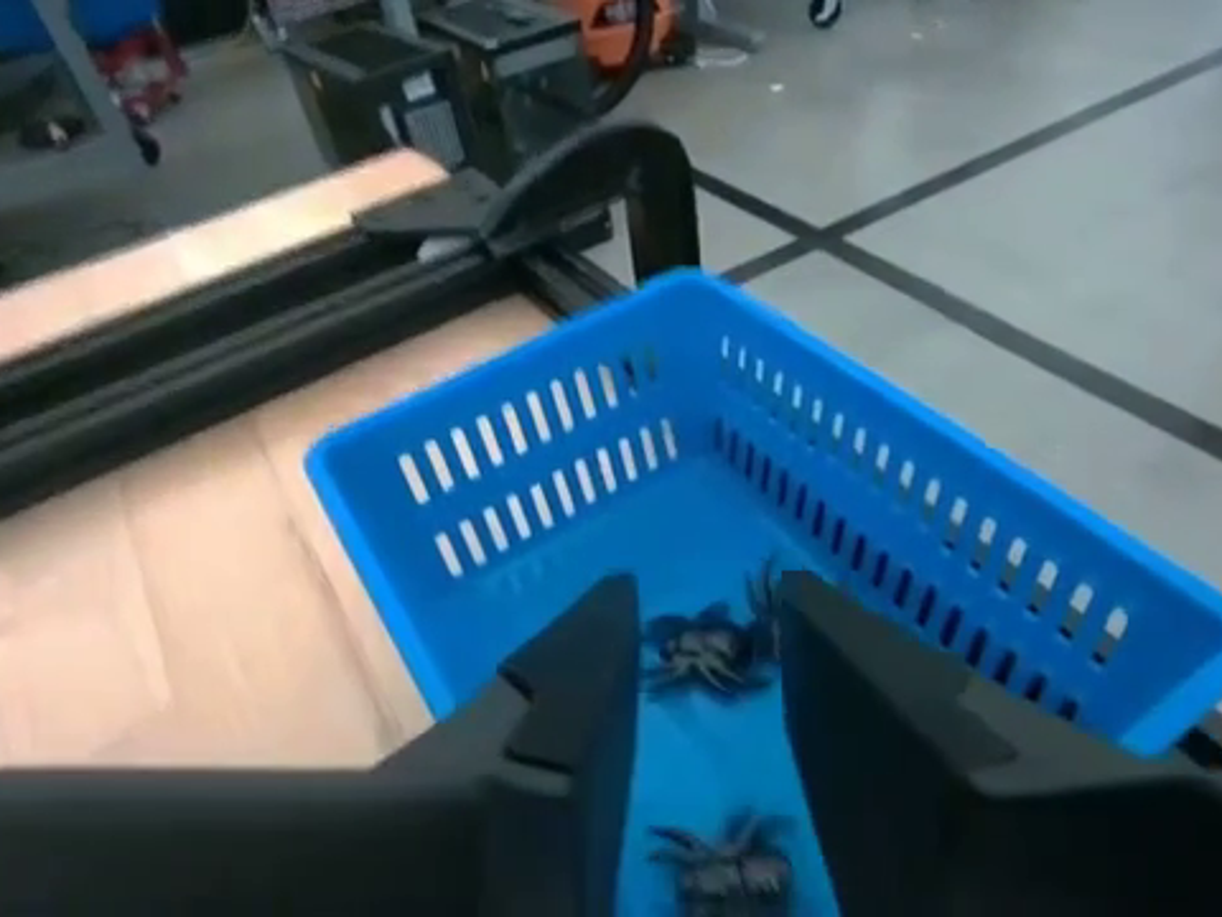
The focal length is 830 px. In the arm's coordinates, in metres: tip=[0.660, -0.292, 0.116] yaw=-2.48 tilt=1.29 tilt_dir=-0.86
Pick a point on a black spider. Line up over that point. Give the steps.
Black spider: at (734, 874)
Spot straight below the gripper: (748, 894)
Error right in the picture: about -0.003 m
Error up in the picture: about 0.005 m
Picture right, in the arm's axes = (cos(yaw), sin(yaw)) = (cos(-2.48), sin(-2.48)) = (-0.789, -0.614)
Picture up, in the arm's axes = (-sin(yaw), cos(yaw)) = (0.614, -0.789)
Move = error right * picture right + error up * picture up = -0.003 * (-0.789, -0.614) + 0.005 * (0.614, -0.789) = (0.005, -0.002) m
Target = tip + move = (0.660, -0.292) + (0.005, -0.002) = (0.665, -0.294) m
Length of the move = sqrt(0.005^2 + (-0.002)^2) = 0.005 m
Lined up before the move (within 0.02 m)? 0.005 < 0.02, so yes
